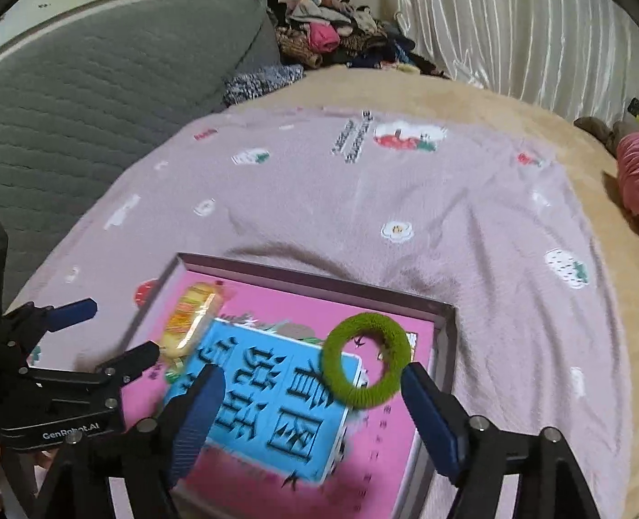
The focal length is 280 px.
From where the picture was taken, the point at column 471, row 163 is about 41.4 cm away.
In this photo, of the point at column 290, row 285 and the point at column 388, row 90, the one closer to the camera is the point at column 290, row 285.
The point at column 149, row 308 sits 26.6 cm from the camera.
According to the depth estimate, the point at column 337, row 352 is 21.6 cm from the camera.
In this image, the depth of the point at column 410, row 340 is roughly 22.8 cm.
